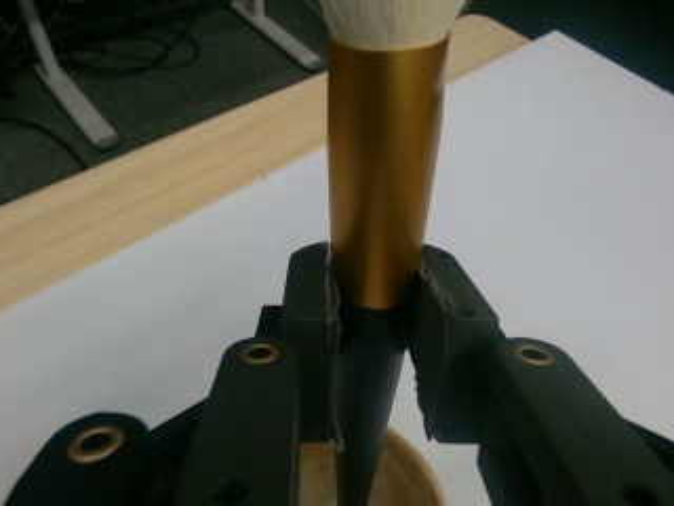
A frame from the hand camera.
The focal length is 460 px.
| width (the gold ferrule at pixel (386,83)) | 1.8 cm. |
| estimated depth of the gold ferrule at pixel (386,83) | 6.9 cm. |
